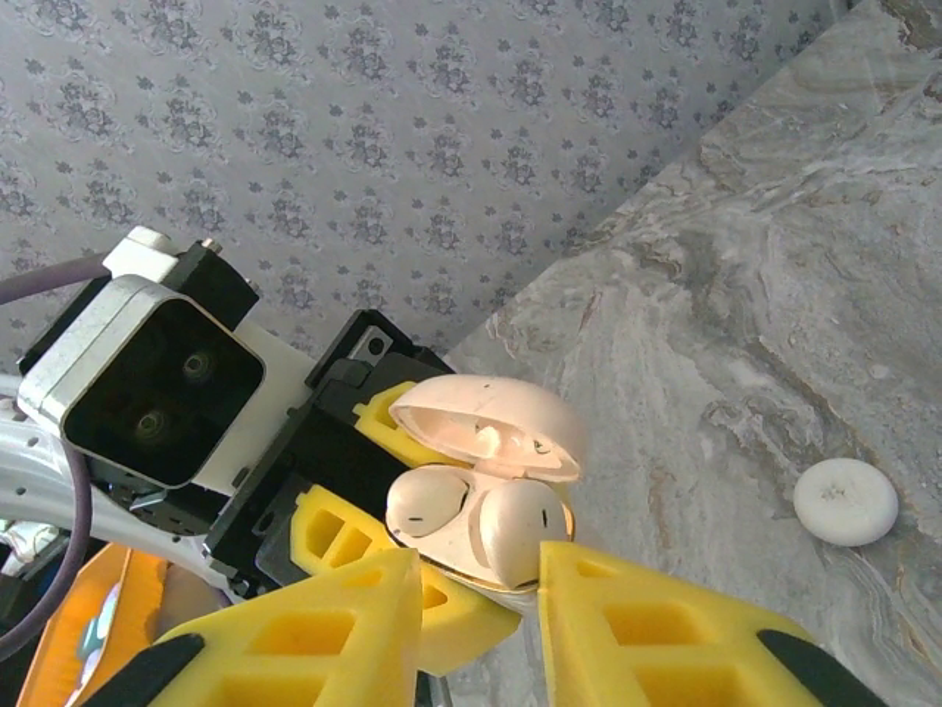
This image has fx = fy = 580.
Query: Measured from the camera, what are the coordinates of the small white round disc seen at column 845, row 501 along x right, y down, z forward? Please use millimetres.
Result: (202, 80, 309)
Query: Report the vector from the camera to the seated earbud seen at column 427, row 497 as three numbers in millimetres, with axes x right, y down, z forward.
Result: (-10, 31, 124)
